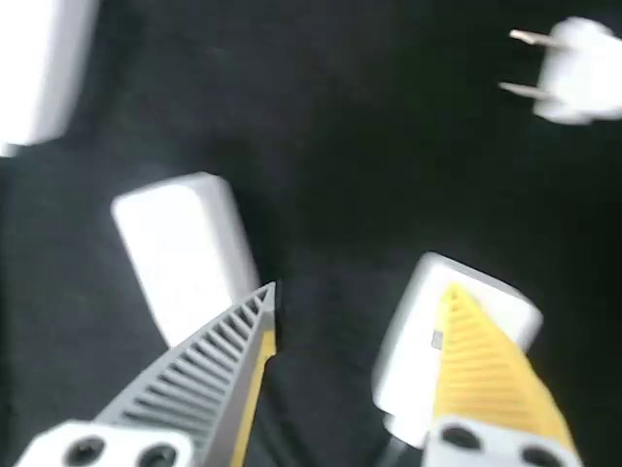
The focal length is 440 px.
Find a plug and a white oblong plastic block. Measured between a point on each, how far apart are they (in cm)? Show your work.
Plug: pixel (577, 91), depth ≈ 12.4 cm
White oblong plastic block: pixel (180, 224), depth ≈ 12.1 cm
Gap in the image plane ≈ 11.7 cm
Depth gap = 12.4 − 12.1 = 0.3 cm
Distance = √(gap in the image plane² + depth gap²) = √(11.7² + 0.3²) = 11.7 cm
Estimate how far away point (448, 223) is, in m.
0.139
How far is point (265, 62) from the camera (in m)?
0.130
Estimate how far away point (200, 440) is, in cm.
7.7
